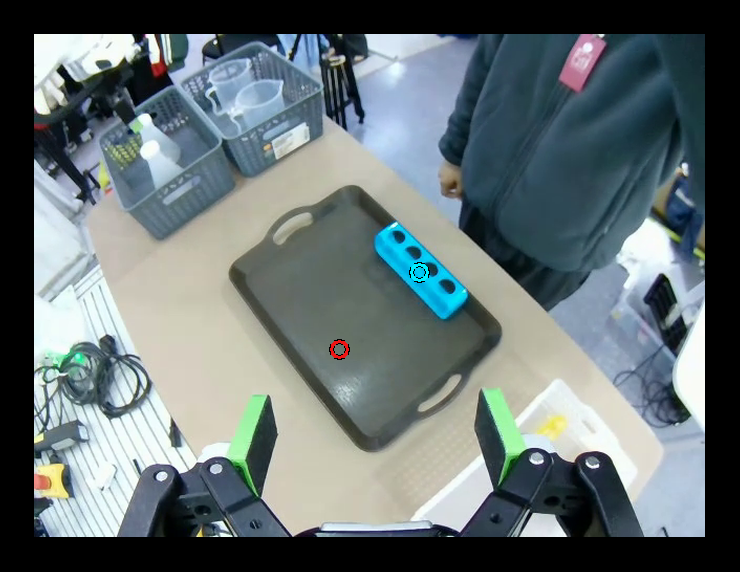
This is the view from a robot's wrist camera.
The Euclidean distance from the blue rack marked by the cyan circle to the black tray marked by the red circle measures 17 cm.
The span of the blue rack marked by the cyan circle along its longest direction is 18 cm.
